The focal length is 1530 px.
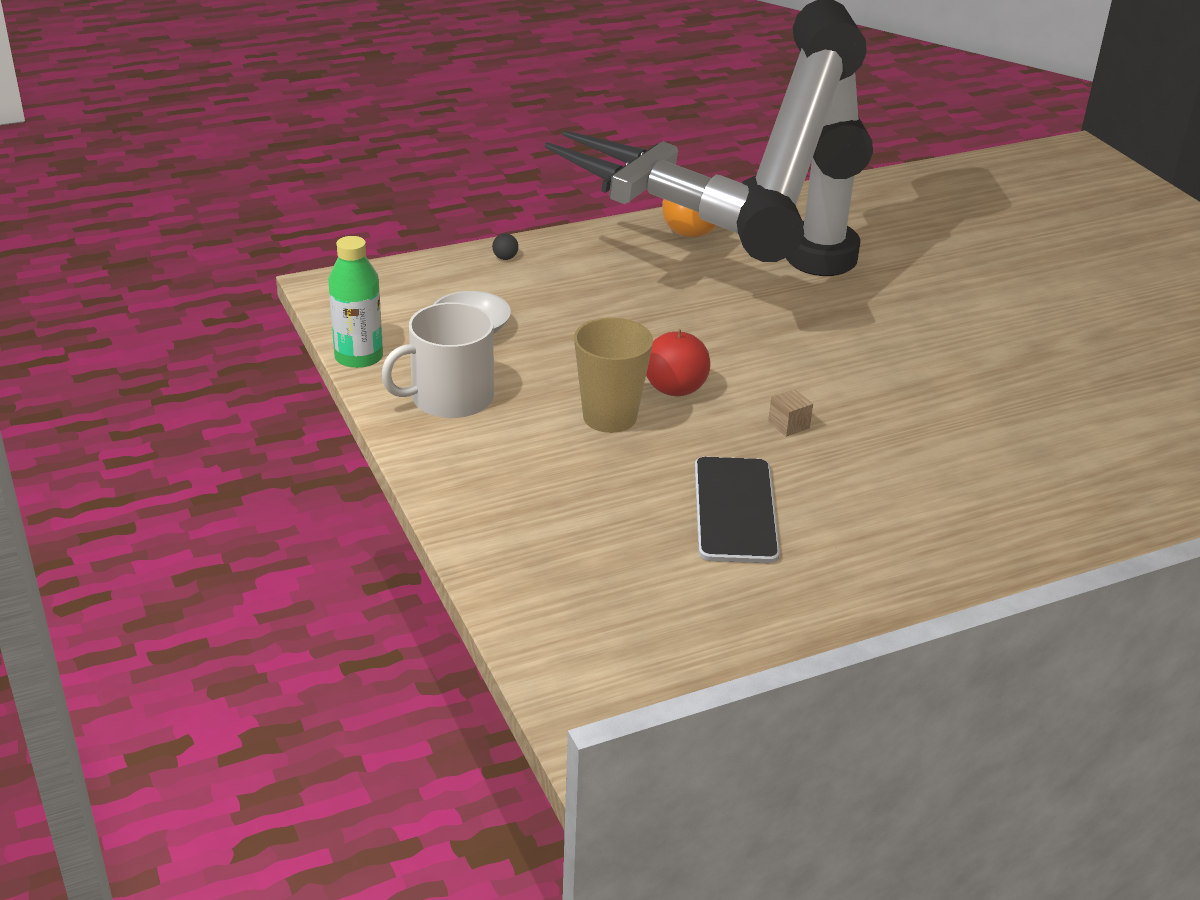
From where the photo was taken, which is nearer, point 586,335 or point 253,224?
point 586,335

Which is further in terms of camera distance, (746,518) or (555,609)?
(746,518)

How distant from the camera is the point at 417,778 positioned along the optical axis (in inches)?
82.74

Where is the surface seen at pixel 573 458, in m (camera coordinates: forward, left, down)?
(1.556, 0.027, 0.009)

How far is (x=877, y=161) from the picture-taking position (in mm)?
3724

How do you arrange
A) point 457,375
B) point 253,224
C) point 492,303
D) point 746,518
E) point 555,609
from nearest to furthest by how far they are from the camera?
point 555,609
point 746,518
point 457,375
point 492,303
point 253,224

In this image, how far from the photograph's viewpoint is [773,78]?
162.10 inches

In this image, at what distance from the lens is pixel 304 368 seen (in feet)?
9.545

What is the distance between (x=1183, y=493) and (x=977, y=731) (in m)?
0.412

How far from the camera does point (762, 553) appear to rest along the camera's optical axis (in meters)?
1.432

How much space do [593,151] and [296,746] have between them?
198.5 centimetres

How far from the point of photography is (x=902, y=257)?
1919mm

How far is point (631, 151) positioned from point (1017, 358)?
49.7 cm

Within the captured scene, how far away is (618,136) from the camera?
379.0 centimetres

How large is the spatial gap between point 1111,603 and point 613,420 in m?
0.538

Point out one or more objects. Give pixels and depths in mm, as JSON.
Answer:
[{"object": "mug", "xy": [447, 367], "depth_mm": 1568}, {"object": "phone", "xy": [735, 510], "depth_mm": 1482}]

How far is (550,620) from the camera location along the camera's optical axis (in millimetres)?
1360

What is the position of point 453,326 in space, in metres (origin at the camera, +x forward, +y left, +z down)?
(1.638, 0.156, -0.132)
